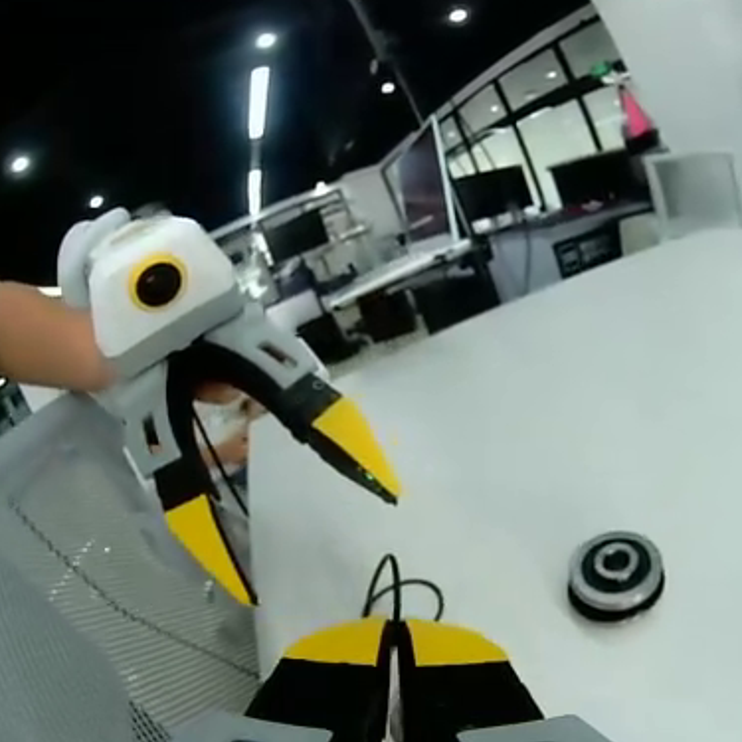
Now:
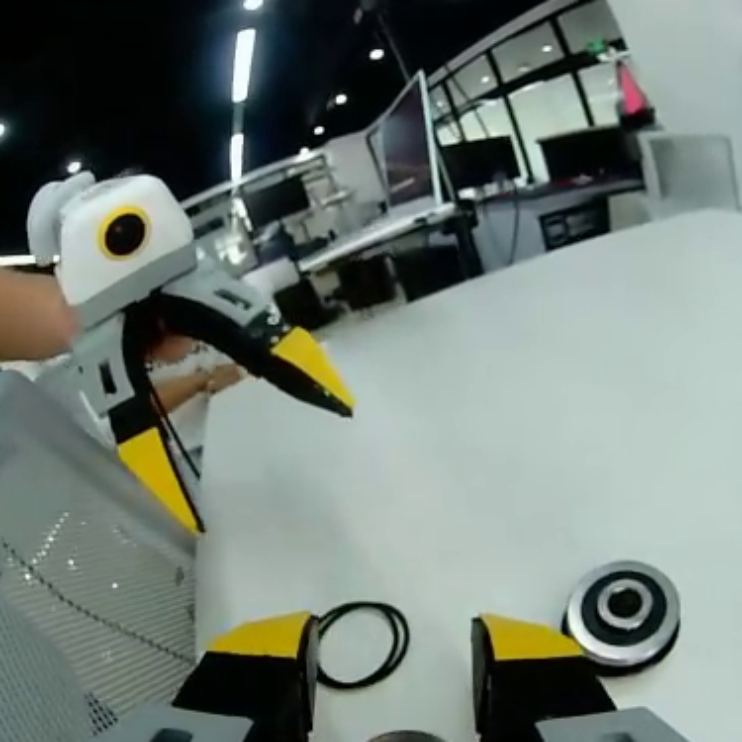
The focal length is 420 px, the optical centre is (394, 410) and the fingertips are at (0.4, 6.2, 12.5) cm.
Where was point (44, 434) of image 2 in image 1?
[97, 459]
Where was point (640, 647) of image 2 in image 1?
[630, 593]
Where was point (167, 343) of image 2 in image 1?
[214, 388]
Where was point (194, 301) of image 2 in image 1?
[238, 355]
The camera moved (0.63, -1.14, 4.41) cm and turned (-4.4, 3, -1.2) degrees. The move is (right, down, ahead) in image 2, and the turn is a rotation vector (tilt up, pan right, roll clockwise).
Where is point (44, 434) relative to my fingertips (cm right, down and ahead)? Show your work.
Match in image 1: (97, 459)
Lens distortion: too large to triangulate
Estimated depth ≈ 21.3 cm
Right of the camera ≈ -23.9 cm
Down from the camera ≈ 1.6 cm
Offset = (right, down, depth) - fingertips = (-23.9, 1.6, 21.3) - (0.4, 6.2, 12.5) = (-24.3, -4.6, 8.8) cm
Between the fingers? no
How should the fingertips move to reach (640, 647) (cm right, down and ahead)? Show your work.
Match in image 1: (630, 593)
Lens distortion: too large to triangulate
Estimated depth ≈ 9.9 cm
Right of the camera ≈ 7.7 cm
Down from the camera ≈ 7.4 cm
Offset = (right, down, depth) - fingertips = (7.7, 7.4, 9.9) - (0.4, 6.2, 12.5) = (7.3, 1.2, -2.6) cm
Between the fingers? no
